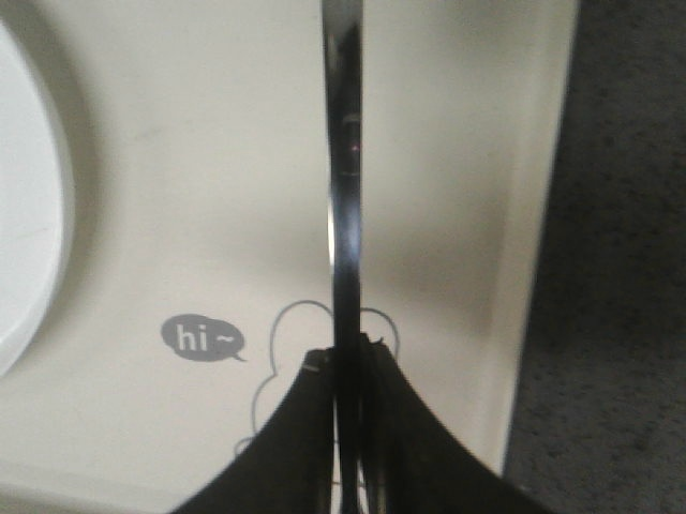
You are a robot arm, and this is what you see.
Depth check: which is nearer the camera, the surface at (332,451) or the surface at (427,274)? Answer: The surface at (332,451).
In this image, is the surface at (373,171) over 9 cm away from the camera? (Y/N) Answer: Y.
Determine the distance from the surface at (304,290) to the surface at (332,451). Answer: 10.4 cm.
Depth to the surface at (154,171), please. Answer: 19.4 cm.
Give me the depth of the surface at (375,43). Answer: 18.1 cm.
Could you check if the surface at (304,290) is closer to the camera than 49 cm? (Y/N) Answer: Y.
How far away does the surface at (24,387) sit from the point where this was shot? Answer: 21.5 cm.
